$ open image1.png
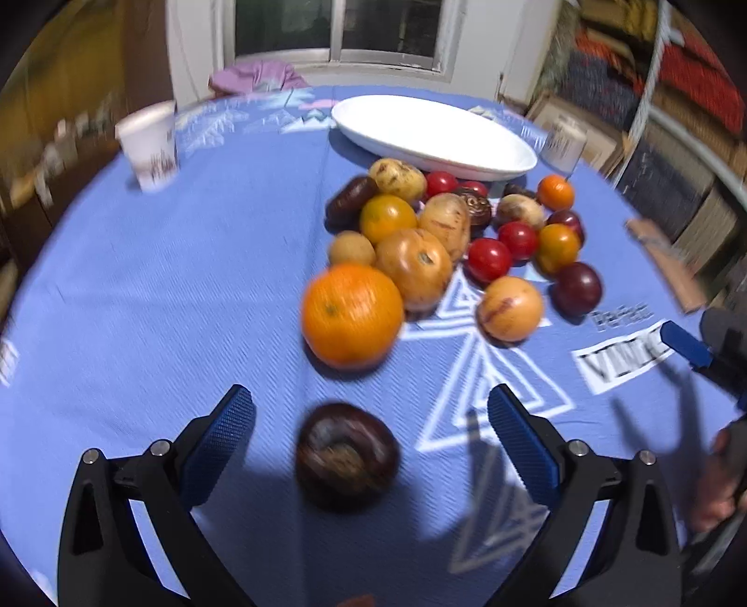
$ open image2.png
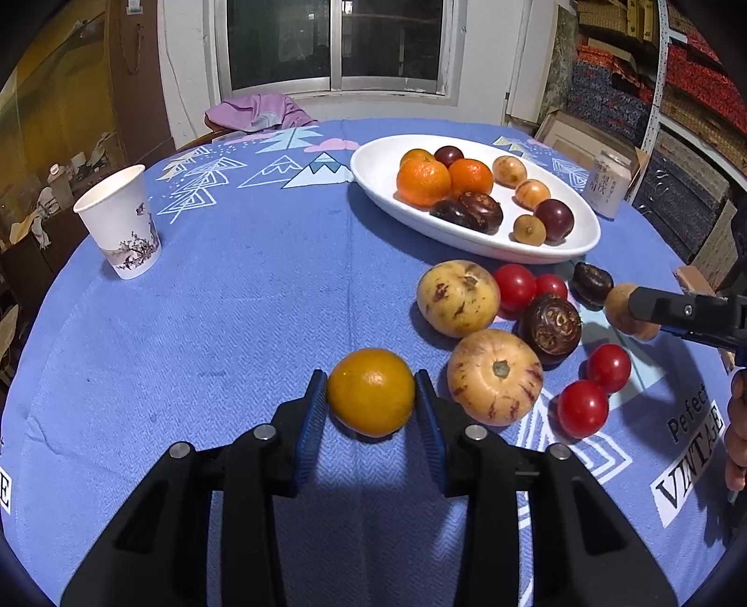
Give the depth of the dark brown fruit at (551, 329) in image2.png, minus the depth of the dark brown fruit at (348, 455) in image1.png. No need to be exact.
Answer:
4 cm.
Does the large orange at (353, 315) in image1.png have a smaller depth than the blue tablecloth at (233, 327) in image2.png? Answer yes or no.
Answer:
Yes.
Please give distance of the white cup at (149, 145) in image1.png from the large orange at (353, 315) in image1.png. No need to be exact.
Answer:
About 28 cm.
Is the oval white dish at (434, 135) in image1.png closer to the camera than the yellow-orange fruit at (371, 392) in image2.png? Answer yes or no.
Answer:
No.
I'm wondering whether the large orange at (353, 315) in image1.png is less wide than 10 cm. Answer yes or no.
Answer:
Yes.
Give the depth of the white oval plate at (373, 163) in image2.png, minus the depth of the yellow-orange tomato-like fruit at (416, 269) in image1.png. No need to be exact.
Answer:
13 cm.
